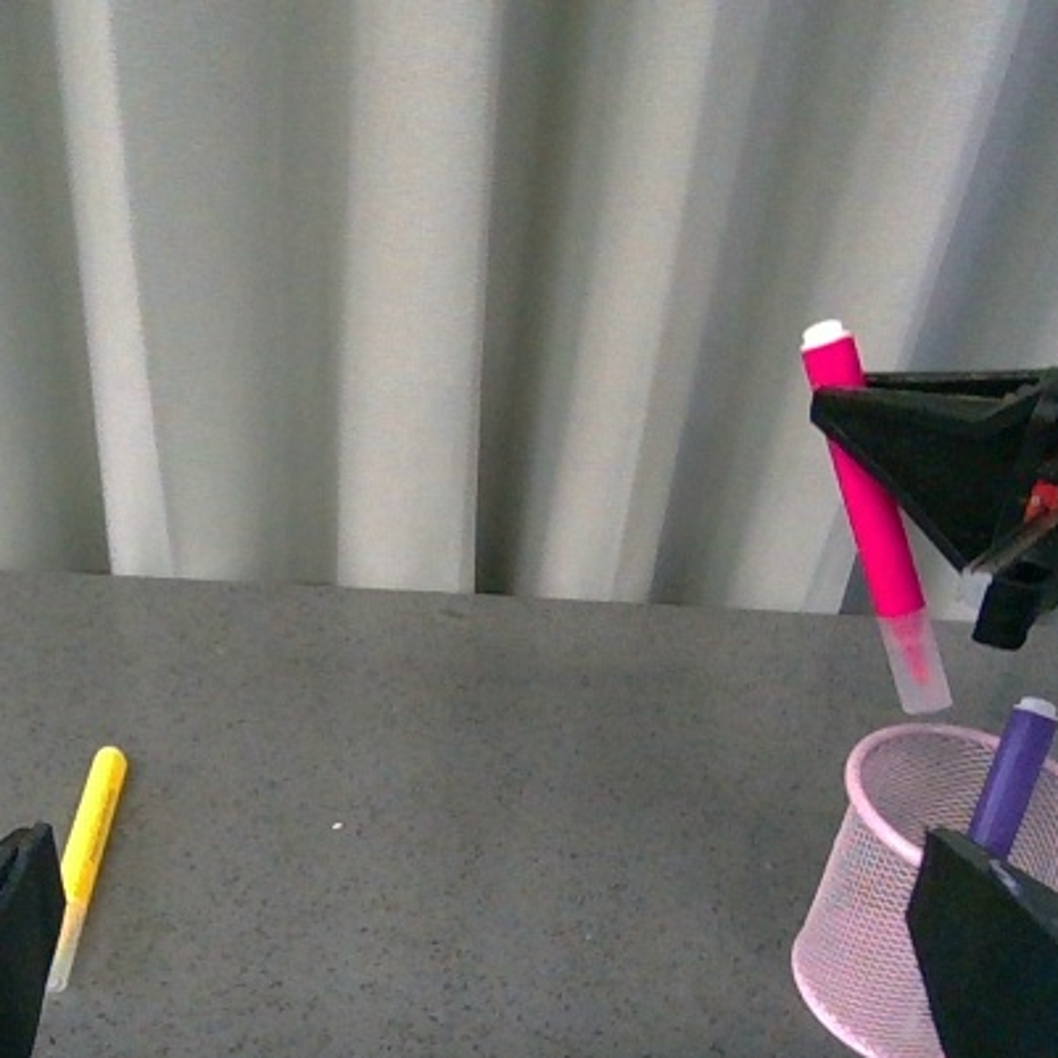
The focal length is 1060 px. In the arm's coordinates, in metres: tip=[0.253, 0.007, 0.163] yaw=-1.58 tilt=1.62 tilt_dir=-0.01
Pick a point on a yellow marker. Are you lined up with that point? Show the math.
Yellow marker: pixel (83, 850)
Where the gripper would land, going straight down: below the picture
Offset right in the picture ≈ -0.128 m
Offset up in the picture ≈ 0.273 m
Picture right, in the arm's axes = (cos(yaw), sin(yaw)) = (cos(-1.58), sin(-1.58)) = (-0.009, -1.000)
Picture up, in the arm's axes = (-sin(yaw), cos(yaw)) = (1.000, -0.009)
Move = offset right · picture right + offset up · picture up = -0.128 · (-0.009, -1.000) + 0.273 · (1.000, -0.009) = (0.274, 0.126) m
Target = tip + move = (0.253, 0.007) + (0.274, 0.126) = (0.527, 0.133) m
Length of the move = √(0.274² + 0.126²) = 0.302 m
Lined up (within 0.02 m)? 0.302 ≥ 0.02, so no
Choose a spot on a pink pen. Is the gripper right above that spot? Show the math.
Pink pen: pixel (829, 344)
Where the gripper would land, going straight down: below the picture
Offset right in the picture ≈ 0.121 m
Offset up in the picture ≈ 0.227 m
Picture right, in the arm's axes = (cos(yaw), sin(yaw)) = (cos(-1.58), sin(-1.58)) = (-0.009, -1.000)
Picture up, in the arm's axes = (-sin(yaw), cos(yaw)) = (1.000, -0.009)
Move = offset right · picture right + offset up · picture up = 0.121 · (-0.009, -1.000) + 0.227 · (1.000, -0.009) = (0.226, -0.123) m
Target = tip + move = (0.253, 0.007) + (0.226, -0.123) = (0.479, -0.116) m
Length of the move = √(0.226² + (-0.123)²) = 0.257 m
Lined up (within 0.02 m)? 0.257 ≥ 0.02, so no
